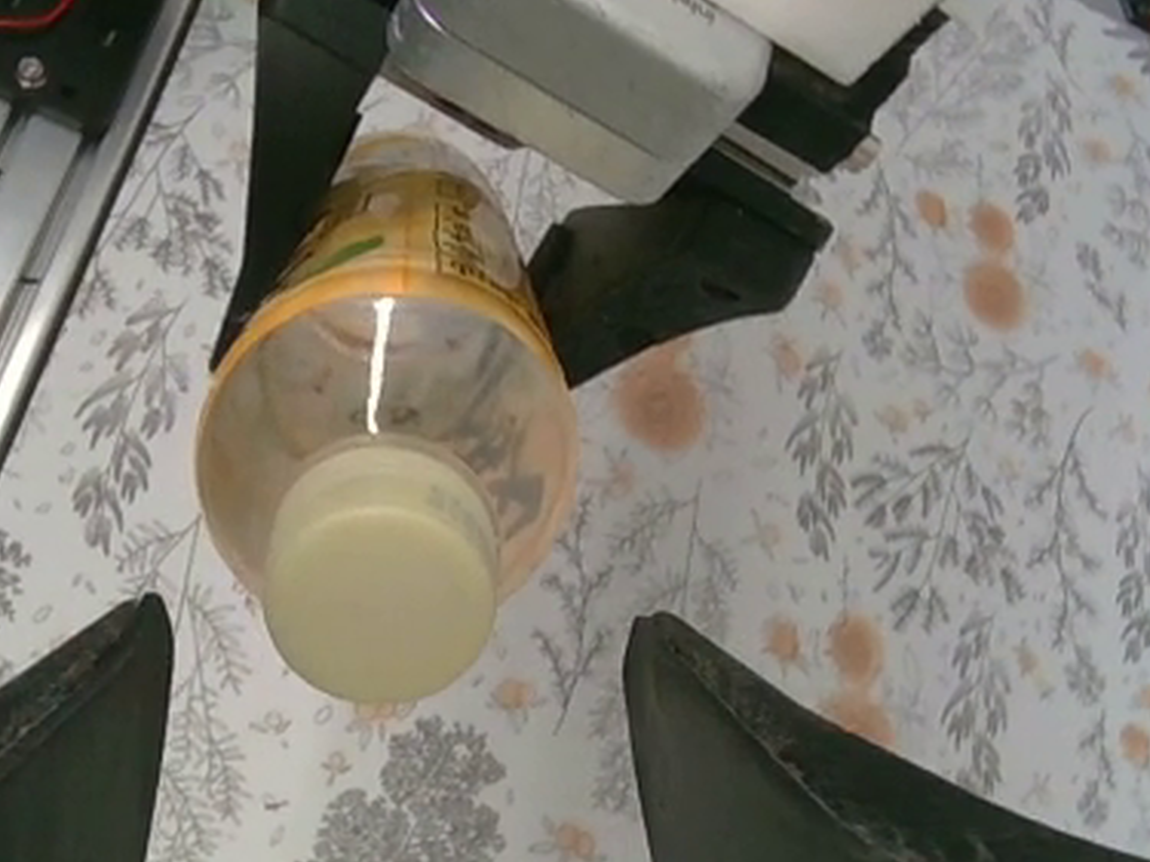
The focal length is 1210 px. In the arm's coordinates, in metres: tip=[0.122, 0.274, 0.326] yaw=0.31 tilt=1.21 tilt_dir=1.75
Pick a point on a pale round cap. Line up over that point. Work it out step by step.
Pale round cap: at (381, 575)
Going straight down, the gripper lands at: (389, 642)
Offset right in the picture ≈ -0.002 m
Offset up in the picture ≈ 0.007 m
Picture right, in the arm's axes = (cos(yaw), sin(yaw)) = (cos(0.31), sin(0.31)) = (0.952, 0.305)
Picture up, in the arm's axes = (-sin(yaw), cos(yaw)) = (-0.305, 0.952)
Move = offset right × picture right + offset up × picture up = -0.002 × (0.952, 0.305) + 0.007 × (-0.305, 0.952) = (-0.004, 0.006) m
Goal = tip + move = (0.122, 0.274) + (-0.004, 0.006) = (0.118, 0.280) m
Length of the move = √((-0.004)² + 0.006²) = 0.007 m
Already lined up (within 0.02 m)? 0.007 < 0.02, so yes
